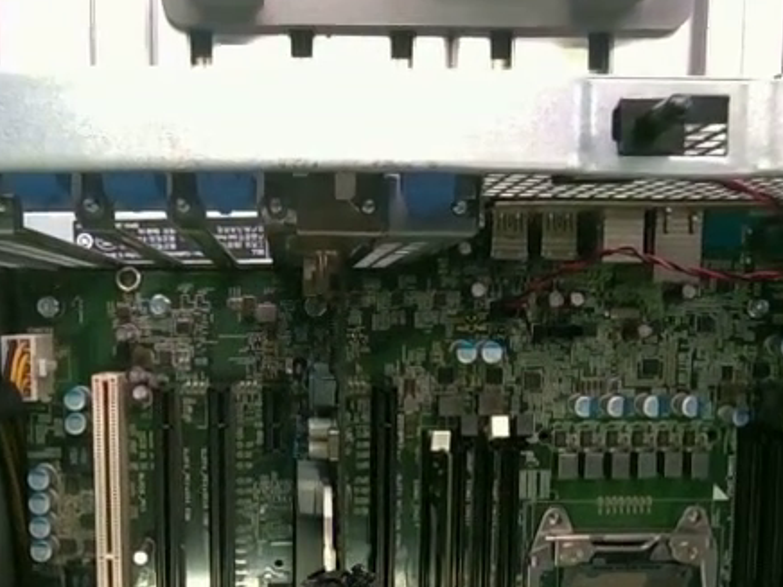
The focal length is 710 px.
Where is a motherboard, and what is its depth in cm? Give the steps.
Location: (500, 424)
Edge pixels: (28, 425), (742, 465)
Size in pixels = √((742 - 28)² + (465 - 425)²) = 715 px
Physical size ≈ 27.6 cm
Depth = focal length · physical size / size in pixels = 710 · 27.6 / 715 = 27.4 cm
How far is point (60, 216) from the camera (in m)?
0.162
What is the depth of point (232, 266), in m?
0.256
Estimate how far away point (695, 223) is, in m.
0.237
